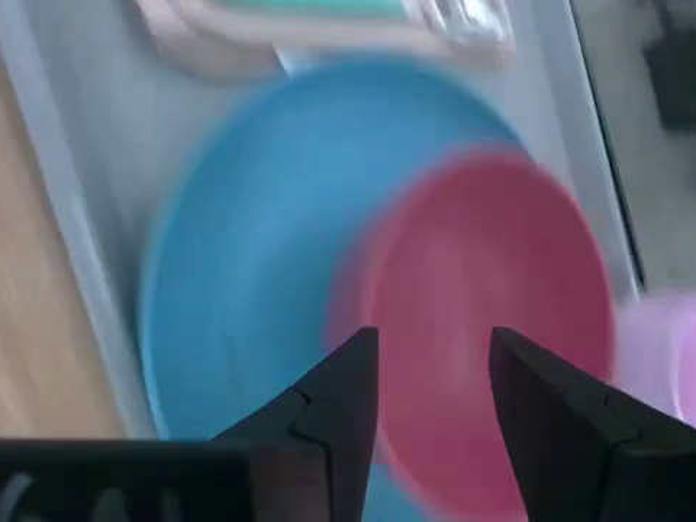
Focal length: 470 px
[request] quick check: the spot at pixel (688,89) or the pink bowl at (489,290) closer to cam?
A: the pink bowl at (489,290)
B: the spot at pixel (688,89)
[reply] A
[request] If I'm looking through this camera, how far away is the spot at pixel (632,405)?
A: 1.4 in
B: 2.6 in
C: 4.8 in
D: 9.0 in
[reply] B
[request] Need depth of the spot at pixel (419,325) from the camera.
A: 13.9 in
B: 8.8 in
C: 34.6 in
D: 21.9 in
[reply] B
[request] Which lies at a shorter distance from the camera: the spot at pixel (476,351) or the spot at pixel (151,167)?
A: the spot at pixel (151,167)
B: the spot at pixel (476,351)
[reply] A
